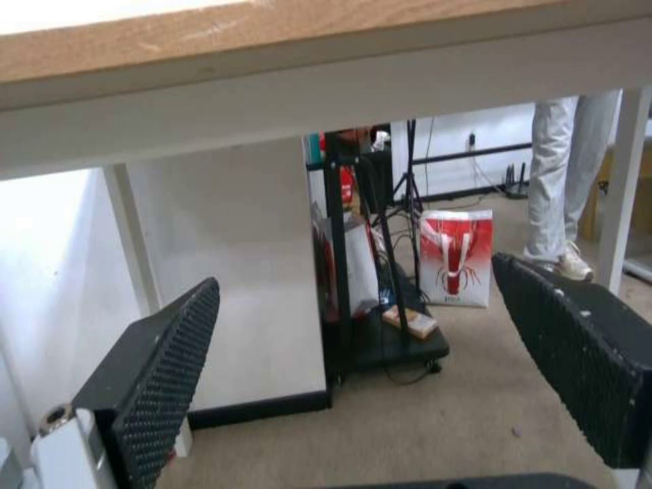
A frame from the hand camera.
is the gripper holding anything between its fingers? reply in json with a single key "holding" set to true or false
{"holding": false}
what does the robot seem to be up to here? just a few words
unclear, gripper open and empty
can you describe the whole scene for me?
the view is from under a table with a wood-edged top, with two dark textured gripper fingers open on either side. behind it there's a white panel, a black wheeled cart holding various items, and a red and white bag with a lobster-like picture standing on the beige floor. someone in light pants and light shoes is standing at the back right.
Depth estimate for pixel [354, 456], please.
0.880 m or so.
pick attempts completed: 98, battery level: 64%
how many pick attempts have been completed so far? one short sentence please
98 pick attempts have been completed.
what is distance of the small red-printed bag near [456, 258] to the camera
Depth: 1.381 m.
